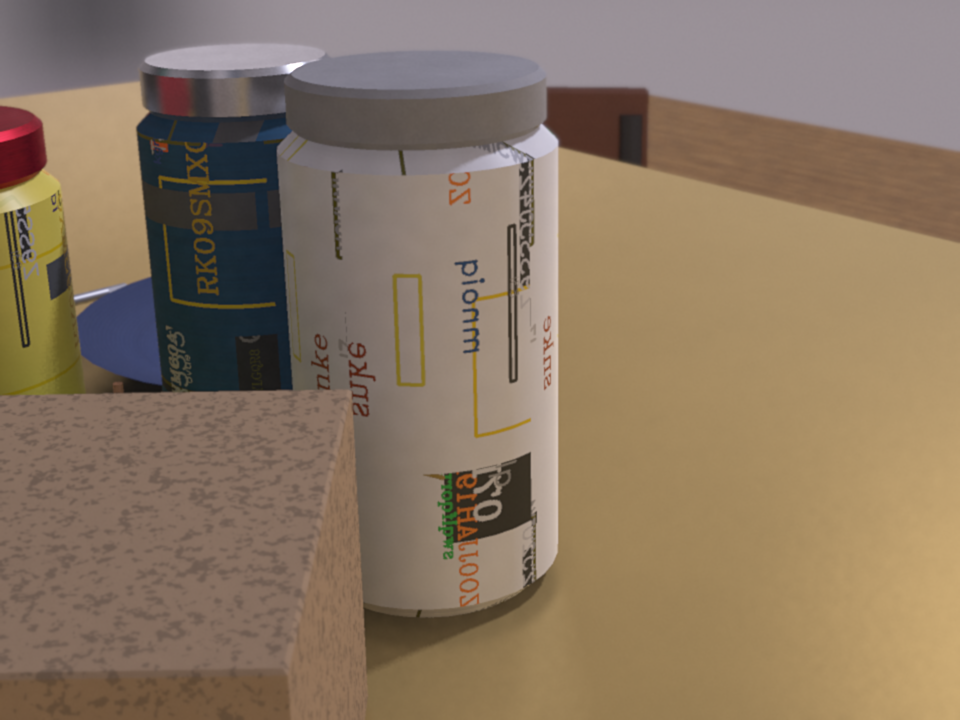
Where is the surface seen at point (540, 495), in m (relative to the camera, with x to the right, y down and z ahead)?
(0.017, 0.038, 0.400)

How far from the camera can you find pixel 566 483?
18.90 inches

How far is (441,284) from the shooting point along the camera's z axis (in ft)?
1.184

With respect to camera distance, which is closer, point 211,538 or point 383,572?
point 211,538

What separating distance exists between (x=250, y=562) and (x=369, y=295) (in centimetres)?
12.1

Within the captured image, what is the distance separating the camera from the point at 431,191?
35.2cm

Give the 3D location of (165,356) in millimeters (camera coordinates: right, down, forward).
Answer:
(-99, -1, 452)

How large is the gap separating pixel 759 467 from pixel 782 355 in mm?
113

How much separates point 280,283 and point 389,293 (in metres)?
0.080

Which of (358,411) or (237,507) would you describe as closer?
(237,507)

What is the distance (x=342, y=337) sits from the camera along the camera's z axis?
1.218 feet

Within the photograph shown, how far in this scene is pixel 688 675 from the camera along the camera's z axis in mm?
371

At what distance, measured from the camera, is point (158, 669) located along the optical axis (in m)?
0.223

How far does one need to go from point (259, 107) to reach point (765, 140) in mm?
5321

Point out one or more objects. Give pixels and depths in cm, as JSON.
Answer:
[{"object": "jar", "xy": [431, 311], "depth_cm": 36.3}]

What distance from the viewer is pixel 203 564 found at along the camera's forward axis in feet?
0.837

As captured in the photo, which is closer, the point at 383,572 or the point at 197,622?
the point at 197,622

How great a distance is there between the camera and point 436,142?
351mm
